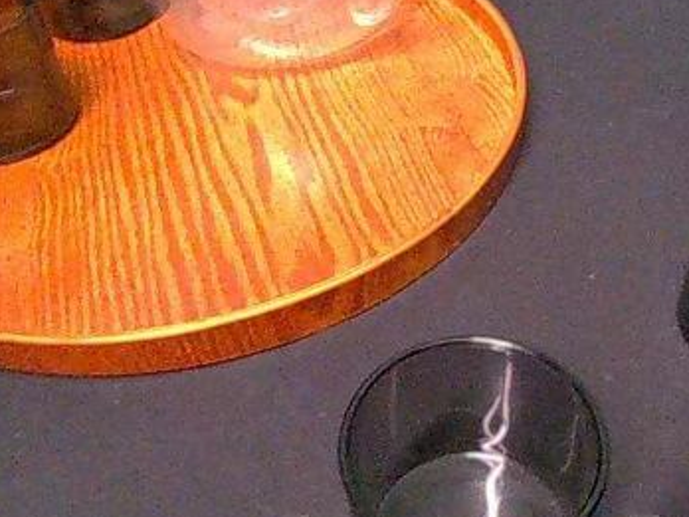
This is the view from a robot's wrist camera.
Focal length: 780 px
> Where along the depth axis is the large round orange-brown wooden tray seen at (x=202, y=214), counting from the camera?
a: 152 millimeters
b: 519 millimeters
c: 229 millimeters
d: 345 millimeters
d
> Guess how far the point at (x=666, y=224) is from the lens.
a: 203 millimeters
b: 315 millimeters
b
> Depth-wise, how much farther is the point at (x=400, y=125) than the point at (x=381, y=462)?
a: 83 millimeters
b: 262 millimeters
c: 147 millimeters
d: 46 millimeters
c
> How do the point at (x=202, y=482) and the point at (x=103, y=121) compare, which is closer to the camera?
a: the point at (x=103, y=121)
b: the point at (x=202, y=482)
b
